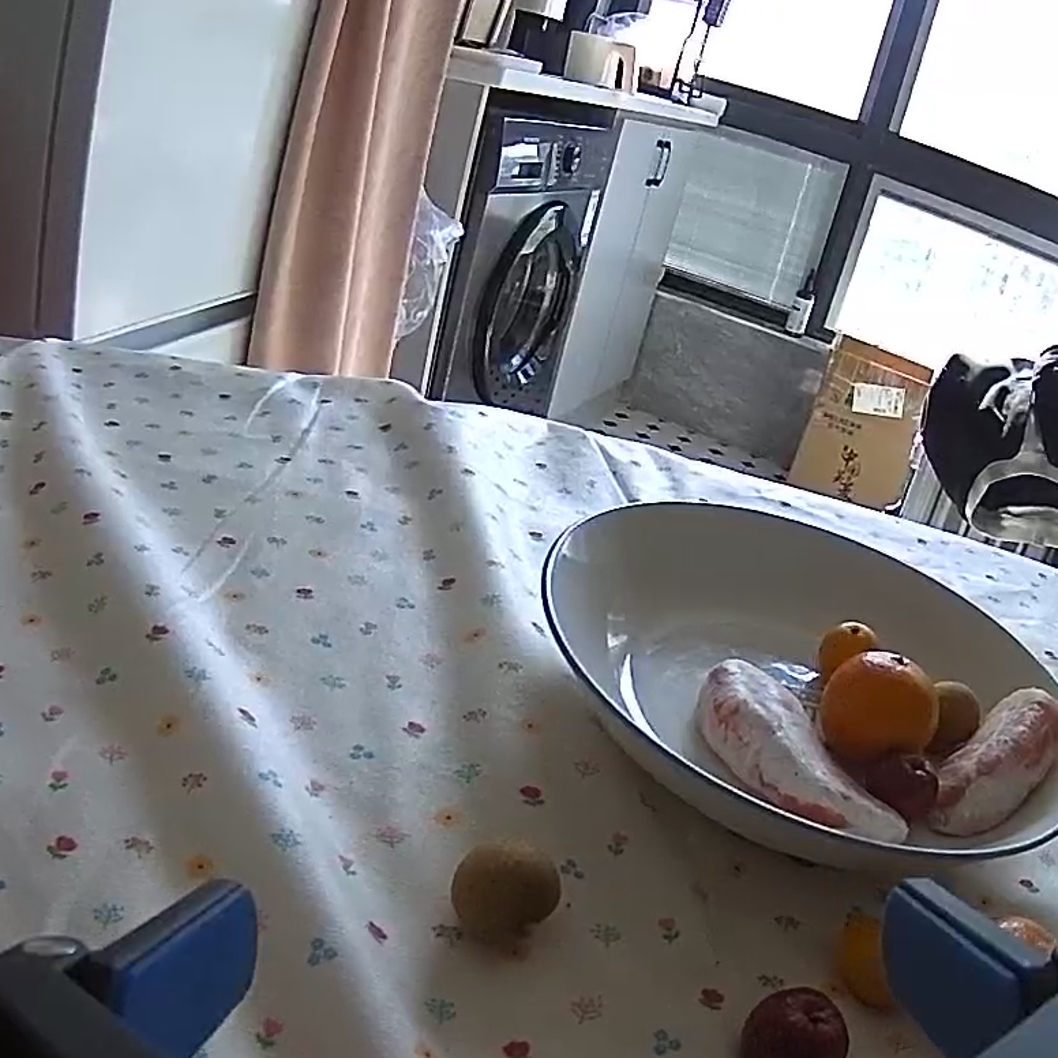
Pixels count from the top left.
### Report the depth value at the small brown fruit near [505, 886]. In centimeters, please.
The small brown fruit near [505, 886] sits about 24.3 cm away.

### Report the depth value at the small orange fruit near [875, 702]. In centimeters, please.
The small orange fruit near [875, 702] sits about 32.9 cm away.

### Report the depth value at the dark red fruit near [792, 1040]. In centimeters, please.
The dark red fruit near [792, 1040] sits about 22.5 cm away.

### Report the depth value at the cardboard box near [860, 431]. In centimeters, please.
The cardboard box near [860, 431] sits about 244.8 cm away.

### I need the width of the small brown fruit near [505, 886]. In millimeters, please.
27 mm

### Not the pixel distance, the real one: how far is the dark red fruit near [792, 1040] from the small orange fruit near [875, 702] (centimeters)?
They're about 13.7 cm apart.

